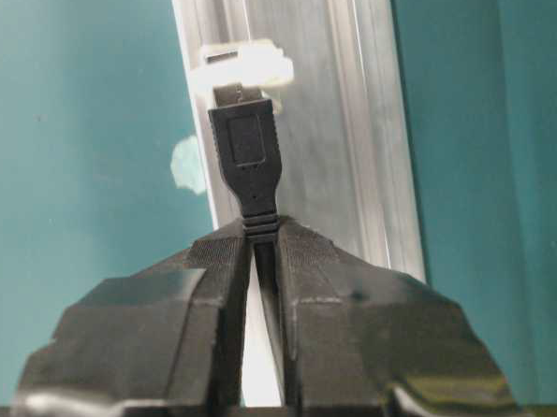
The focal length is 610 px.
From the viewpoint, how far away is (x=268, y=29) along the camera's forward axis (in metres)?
0.185

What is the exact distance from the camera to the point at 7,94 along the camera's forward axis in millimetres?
188

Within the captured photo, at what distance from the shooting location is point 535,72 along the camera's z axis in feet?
0.660

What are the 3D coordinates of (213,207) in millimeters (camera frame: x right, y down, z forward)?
(-21, 0, 195)

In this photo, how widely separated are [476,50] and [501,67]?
1.0 cm

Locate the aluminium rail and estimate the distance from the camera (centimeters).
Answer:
(338, 120), 18.9 centimeters

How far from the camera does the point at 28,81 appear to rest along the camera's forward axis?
0.618 feet

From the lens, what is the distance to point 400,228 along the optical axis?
0.193m

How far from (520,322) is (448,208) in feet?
0.161

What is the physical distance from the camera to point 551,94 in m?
0.203

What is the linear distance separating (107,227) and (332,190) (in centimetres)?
7.4

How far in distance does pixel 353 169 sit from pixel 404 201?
0.019 m

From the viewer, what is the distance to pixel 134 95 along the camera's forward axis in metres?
0.191

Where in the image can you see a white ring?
[245, 65]

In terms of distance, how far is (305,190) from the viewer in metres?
0.193

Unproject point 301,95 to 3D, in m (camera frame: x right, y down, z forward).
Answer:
(0.007, -0.035, 0.188)
